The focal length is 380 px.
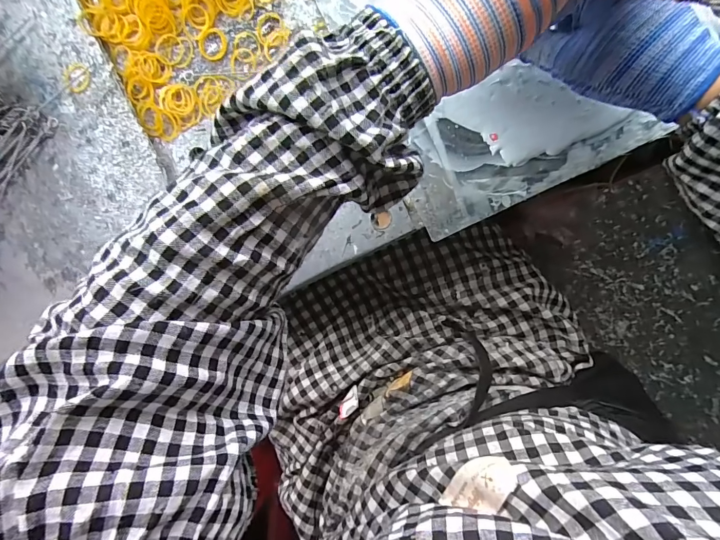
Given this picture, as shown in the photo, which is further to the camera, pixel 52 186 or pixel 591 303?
pixel 591 303

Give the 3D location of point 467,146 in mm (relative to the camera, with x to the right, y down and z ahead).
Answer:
(97, -111, 345)

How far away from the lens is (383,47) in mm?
188

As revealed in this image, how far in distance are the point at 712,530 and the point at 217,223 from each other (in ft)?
0.83

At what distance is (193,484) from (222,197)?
122mm

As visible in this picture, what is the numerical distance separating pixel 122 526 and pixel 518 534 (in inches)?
6.69

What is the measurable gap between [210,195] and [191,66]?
0.945 ft

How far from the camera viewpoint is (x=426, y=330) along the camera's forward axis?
422 millimetres

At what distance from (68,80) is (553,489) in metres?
0.53

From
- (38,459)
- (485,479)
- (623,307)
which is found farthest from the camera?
(623,307)

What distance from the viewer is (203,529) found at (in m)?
0.16

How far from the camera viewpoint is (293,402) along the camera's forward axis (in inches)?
16.70

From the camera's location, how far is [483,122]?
1.113ft

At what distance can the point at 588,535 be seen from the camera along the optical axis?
187 millimetres

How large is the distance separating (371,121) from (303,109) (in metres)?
0.03

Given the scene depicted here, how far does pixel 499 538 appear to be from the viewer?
0.600 ft

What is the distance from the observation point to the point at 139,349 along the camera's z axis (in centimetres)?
16.3

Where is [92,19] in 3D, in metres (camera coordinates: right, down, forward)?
(-0.267, -0.250, 0.383)

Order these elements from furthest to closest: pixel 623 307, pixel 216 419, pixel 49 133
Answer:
pixel 623 307, pixel 49 133, pixel 216 419

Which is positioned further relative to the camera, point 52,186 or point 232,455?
point 52,186

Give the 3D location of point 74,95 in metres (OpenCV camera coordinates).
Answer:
(-0.288, -0.177, 0.388)

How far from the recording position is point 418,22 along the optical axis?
19.0 centimetres

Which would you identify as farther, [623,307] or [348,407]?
[623,307]
